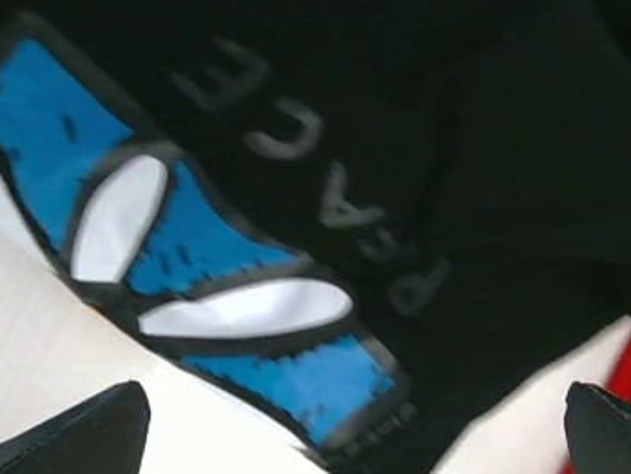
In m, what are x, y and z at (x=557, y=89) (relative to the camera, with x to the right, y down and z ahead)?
(0.081, -0.049, 0.239)

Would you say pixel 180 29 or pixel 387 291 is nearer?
pixel 180 29

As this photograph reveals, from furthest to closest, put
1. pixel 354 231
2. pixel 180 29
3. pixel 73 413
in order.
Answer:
pixel 354 231
pixel 180 29
pixel 73 413

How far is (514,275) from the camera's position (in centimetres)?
27.0

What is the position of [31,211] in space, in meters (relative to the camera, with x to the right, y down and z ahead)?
(-0.100, -0.008, 0.260)

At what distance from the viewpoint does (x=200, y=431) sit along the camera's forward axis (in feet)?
1.077

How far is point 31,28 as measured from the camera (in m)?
0.236

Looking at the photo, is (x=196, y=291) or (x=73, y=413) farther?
(x=196, y=291)

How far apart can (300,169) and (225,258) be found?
4.7cm

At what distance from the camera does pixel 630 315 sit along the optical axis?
27.1 cm

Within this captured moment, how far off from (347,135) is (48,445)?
166 mm

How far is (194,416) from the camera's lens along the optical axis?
12.85 inches

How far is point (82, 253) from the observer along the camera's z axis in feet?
0.903

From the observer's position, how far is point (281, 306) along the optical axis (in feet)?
0.922

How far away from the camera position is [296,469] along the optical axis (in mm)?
338

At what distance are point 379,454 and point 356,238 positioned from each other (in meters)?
0.095

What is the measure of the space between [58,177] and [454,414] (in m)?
0.178

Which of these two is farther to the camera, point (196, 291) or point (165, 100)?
point (196, 291)

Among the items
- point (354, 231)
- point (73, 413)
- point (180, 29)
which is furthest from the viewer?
point (354, 231)

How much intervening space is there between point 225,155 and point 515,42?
0.104 meters

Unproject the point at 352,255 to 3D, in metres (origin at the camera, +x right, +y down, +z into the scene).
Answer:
(0.015, 0.007, 0.276)

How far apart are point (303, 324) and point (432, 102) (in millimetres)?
99

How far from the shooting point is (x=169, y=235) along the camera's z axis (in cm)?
26.9
